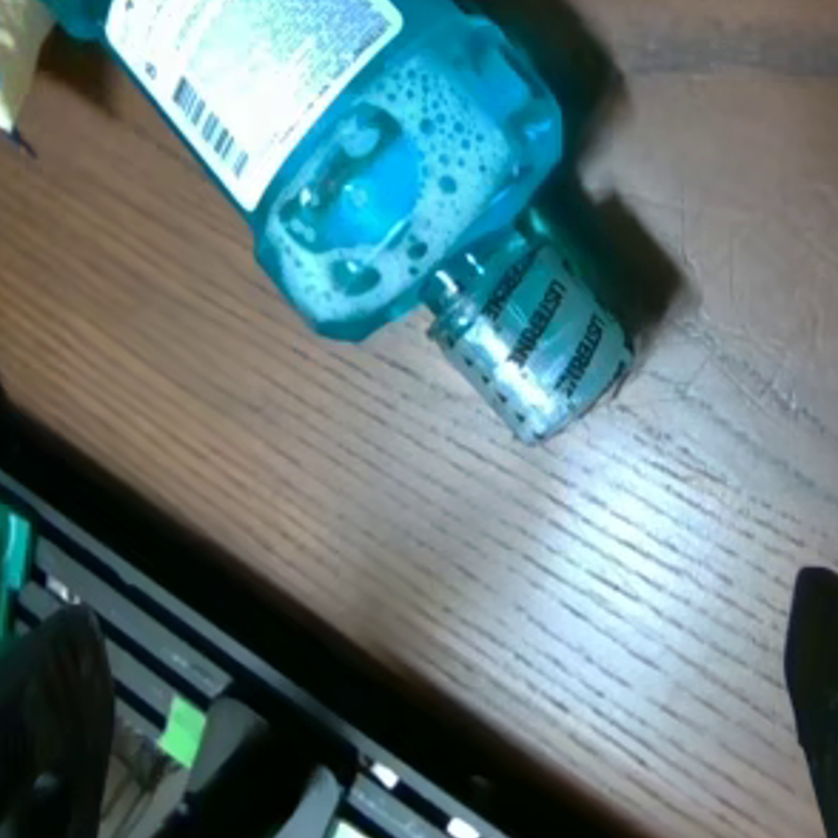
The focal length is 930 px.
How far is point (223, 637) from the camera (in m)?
0.264
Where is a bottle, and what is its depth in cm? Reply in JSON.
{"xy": [357, 104], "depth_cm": 18.1}
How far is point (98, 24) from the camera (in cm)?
21.2
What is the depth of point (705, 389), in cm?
20.1
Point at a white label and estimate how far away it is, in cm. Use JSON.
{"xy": [249, 18], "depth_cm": 18.8}
